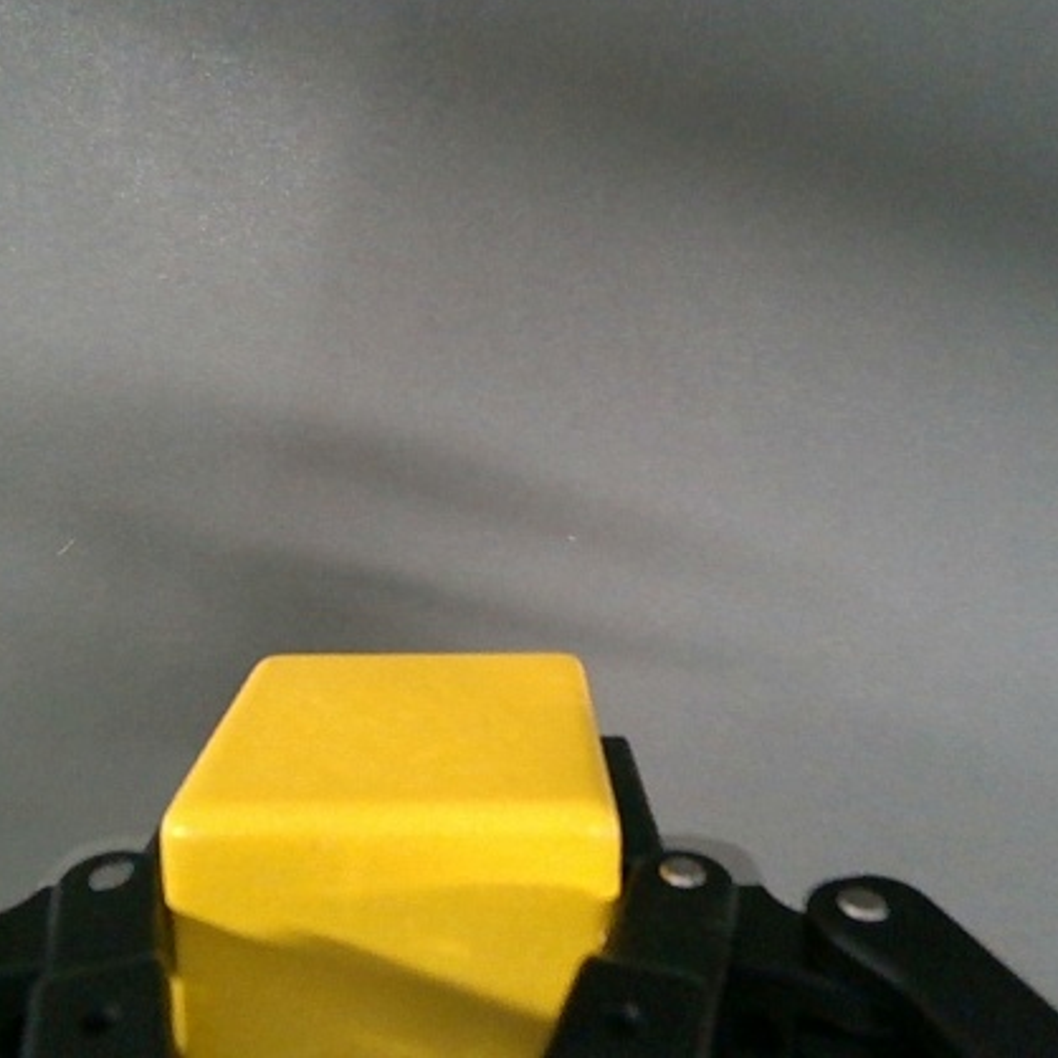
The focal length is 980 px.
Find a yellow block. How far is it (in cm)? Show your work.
Position in the image: (393, 836)
Edges: (163, 855), (618, 855)
Size in the image = 618 - 163 = 455 px
True size ≈ 5.0 cm
Depth = focal length × true size / size in the image = 980 × 5.0 / 455 = 10.8 cm
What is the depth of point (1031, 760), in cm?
26.4
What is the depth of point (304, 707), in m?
0.134
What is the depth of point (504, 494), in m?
0.264
